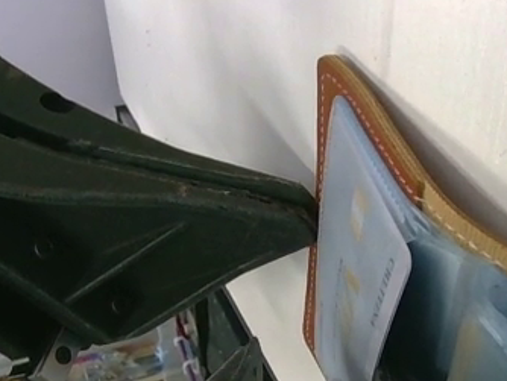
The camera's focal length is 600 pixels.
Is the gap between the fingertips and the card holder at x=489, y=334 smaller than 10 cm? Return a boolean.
true
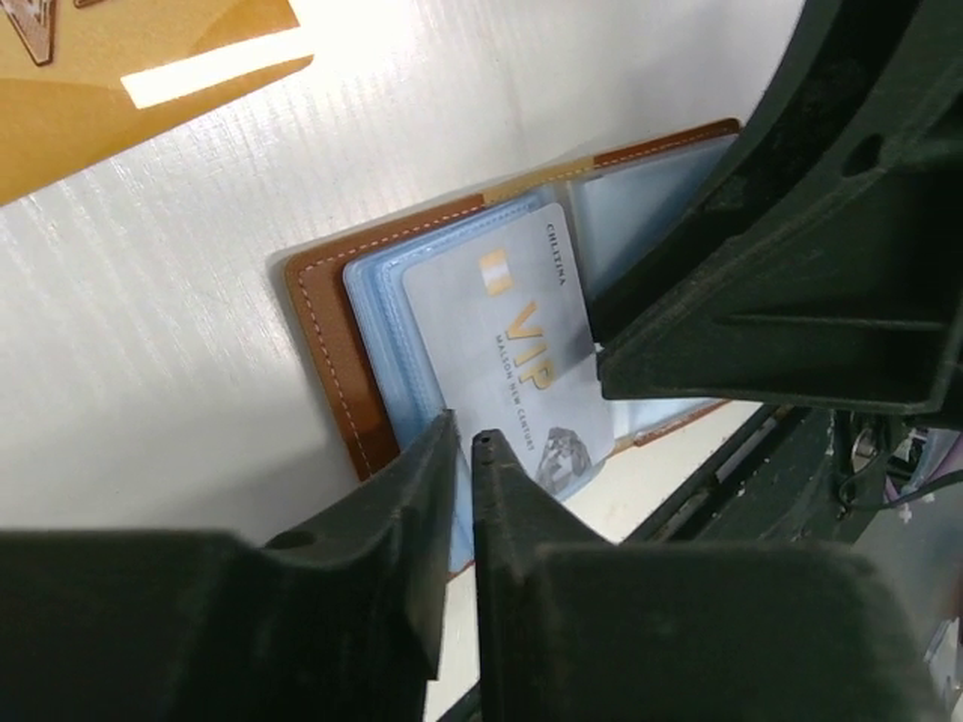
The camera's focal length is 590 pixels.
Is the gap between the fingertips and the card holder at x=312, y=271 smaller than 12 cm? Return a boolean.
true
